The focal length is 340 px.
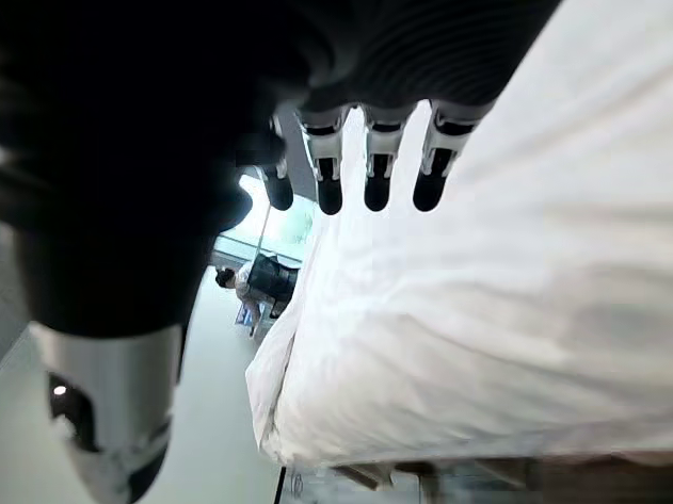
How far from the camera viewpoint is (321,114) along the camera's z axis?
0.370 ft

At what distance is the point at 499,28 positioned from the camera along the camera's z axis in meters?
0.073

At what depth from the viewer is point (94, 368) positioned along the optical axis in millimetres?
77

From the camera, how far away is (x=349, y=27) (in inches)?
2.50

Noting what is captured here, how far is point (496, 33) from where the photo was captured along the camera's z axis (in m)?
0.074

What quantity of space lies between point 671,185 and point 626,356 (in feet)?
0.240

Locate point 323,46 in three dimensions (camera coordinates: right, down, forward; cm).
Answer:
(-0.2, -3.7, 6.3)

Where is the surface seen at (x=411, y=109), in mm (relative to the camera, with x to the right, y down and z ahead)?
(21, -40, 97)

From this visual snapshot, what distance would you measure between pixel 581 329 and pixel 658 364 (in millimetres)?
29

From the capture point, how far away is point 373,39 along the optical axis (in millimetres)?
71

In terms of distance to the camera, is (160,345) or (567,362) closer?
(160,345)

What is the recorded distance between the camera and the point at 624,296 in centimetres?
14.7

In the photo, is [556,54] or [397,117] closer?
[397,117]

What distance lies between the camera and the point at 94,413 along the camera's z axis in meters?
0.082

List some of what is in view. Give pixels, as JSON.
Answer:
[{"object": "duvet", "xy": [509, 315]}]

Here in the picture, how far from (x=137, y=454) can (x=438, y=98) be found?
0.131 metres

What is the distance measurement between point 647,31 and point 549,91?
0.050m
